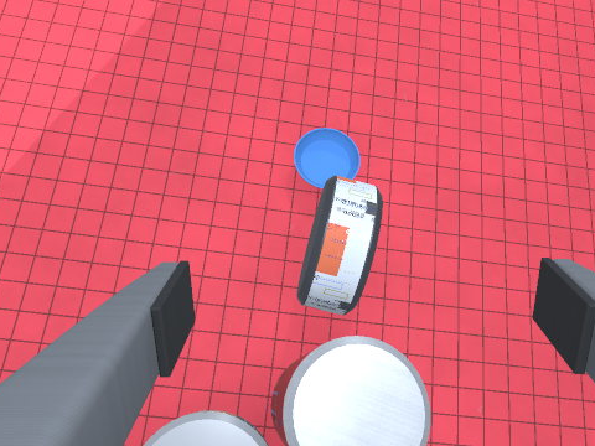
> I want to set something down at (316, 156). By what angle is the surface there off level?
0°
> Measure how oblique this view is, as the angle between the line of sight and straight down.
19°
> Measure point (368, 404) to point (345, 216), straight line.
11cm
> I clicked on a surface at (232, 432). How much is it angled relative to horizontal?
1°
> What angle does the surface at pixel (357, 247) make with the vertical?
74°
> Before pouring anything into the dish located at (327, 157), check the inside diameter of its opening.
5cm
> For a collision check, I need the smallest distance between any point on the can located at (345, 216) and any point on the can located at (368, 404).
2cm
